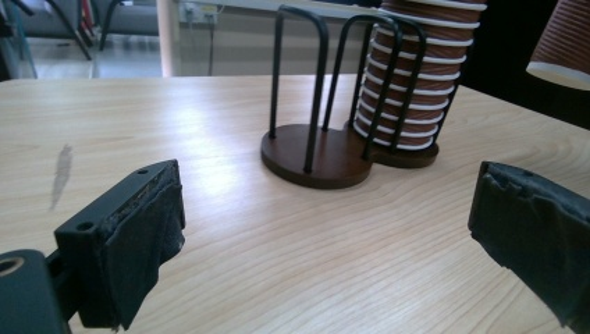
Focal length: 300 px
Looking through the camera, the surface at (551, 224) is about 67 mm away.
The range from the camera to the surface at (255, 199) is 231 mm.
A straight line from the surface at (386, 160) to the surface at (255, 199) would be 143 mm long.
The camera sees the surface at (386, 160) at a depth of 301 mm.
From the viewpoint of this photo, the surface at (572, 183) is 329 mm away.
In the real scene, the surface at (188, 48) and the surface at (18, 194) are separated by 1395 mm, point to point.
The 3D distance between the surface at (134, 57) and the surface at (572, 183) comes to 3427 mm.
